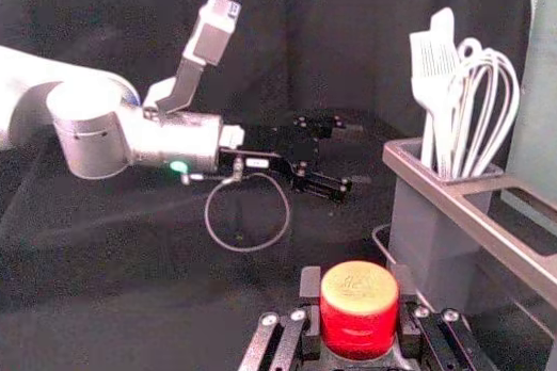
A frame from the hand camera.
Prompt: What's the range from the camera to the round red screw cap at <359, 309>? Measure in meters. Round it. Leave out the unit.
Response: 0.12

